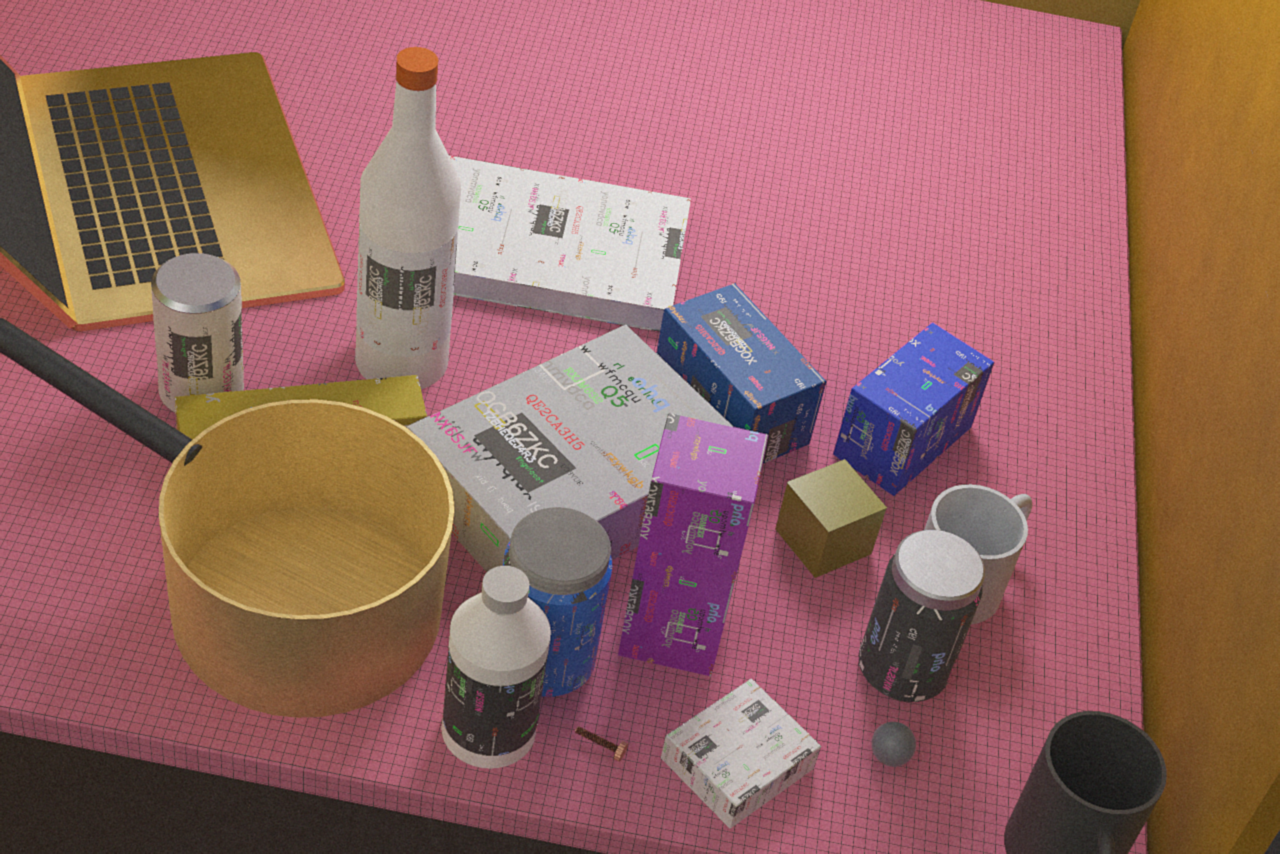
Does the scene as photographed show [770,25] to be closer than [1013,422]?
No

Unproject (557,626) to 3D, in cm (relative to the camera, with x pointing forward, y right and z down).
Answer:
(135.3, -5.6, 13.6)

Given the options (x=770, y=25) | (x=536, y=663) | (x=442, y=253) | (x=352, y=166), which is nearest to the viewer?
(x=536, y=663)

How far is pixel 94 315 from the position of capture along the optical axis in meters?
1.609

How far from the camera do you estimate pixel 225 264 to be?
1509 mm

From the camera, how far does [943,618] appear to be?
1378 mm

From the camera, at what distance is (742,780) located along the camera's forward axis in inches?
53.35

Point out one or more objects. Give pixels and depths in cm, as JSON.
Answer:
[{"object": "jar", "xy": [921, 615], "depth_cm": 137.9}]

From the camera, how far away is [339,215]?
5.735 feet

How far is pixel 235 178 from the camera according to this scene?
1.747 m

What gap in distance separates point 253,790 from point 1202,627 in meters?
1.381

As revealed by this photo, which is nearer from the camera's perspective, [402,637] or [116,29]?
[402,637]

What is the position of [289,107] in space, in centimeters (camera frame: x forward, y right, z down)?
(184.3, -32.5, -29.7)

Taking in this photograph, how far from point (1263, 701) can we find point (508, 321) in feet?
2.359

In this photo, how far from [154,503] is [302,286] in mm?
255

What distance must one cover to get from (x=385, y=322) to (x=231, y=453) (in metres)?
0.185

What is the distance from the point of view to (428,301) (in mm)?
1545

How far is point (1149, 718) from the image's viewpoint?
1.489 m
